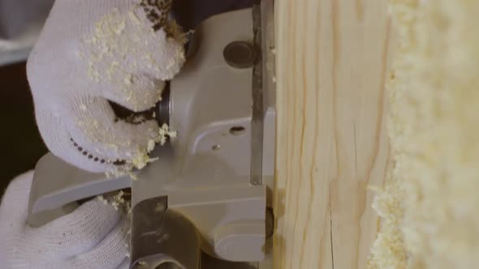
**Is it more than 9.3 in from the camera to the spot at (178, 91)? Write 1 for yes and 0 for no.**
1

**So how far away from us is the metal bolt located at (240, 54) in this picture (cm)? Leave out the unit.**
51.1

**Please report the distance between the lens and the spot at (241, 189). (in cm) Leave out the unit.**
50.9

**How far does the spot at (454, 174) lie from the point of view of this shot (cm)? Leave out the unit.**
27.6

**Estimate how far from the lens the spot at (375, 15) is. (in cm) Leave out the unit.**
38.6

